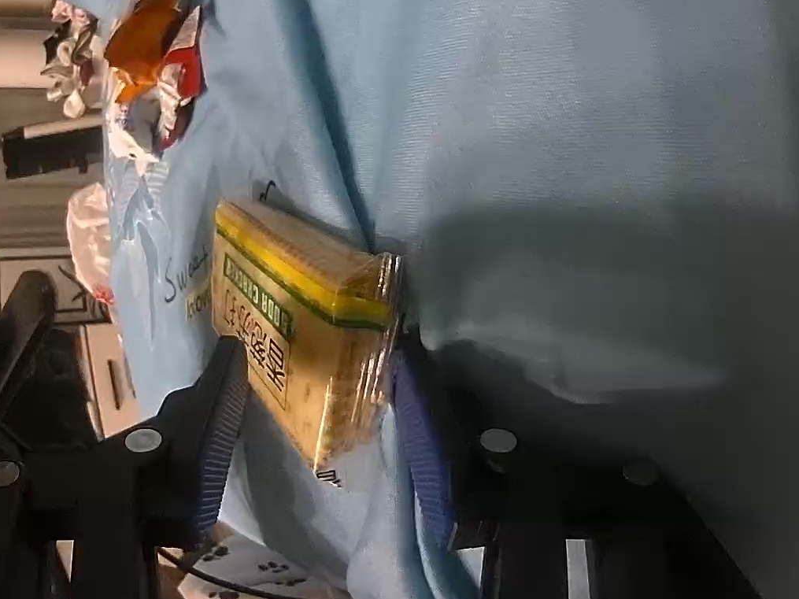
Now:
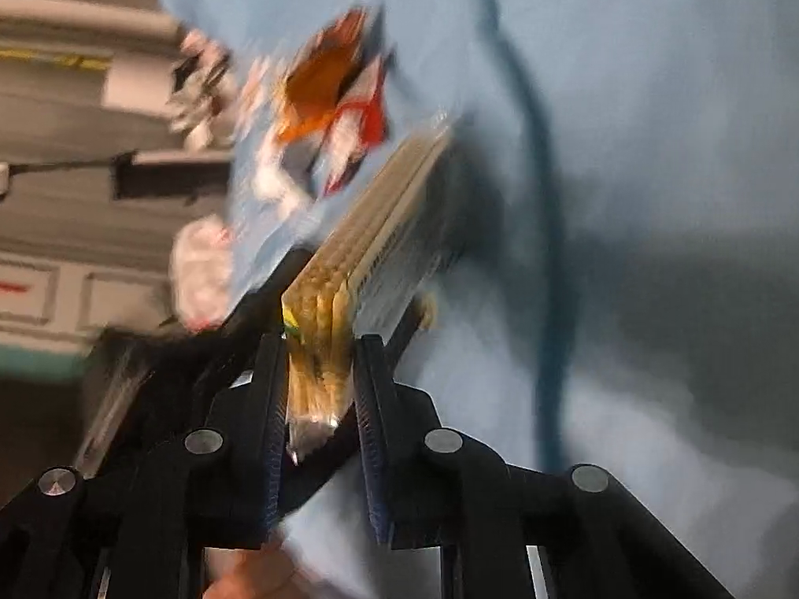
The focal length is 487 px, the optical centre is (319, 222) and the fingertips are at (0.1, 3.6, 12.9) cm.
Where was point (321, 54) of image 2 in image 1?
[142, 8]
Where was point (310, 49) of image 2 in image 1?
[133, 3]
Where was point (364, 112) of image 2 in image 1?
[184, 63]
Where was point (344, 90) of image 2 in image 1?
[168, 43]
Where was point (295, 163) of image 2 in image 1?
[140, 120]
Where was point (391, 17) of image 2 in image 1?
out of view
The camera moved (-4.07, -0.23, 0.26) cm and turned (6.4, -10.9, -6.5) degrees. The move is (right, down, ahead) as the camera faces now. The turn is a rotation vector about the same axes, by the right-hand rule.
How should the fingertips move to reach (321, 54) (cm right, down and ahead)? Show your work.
Same point in image 1: (142, 8)
Lens distortion: too large to triangulate
Estimated depth ≈ 27.9 cm
Right of the camera ≈ 0.1 cm
Down from the camera ≈ -10.0 cm
From the fingertips = (right, down, depth) − fingertips = (0.1, -10.0, 27.9) − (0.1, 3.6, 12.9) = (0.0, -13.6, 15.0) cm
If I closed now, would that point be between the fingertips? no
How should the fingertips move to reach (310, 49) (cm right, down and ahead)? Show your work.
Same point in image 1: (133, 3)
Lens distortion: too large to triangulate
Estimated depth ≈ 28.5 cm
Right of the camera ≈ -0.5 cm
Down from the camera ≈ -10.6 cm
From the fingertips = (right, down, depth) − fingertips = (-0.5, -10.6, 28.5) − (0.1, 3.6, 12.9) = (-0.6, -14.2, 15.6) cm
If I closed now, would that point be between the fingertips? no
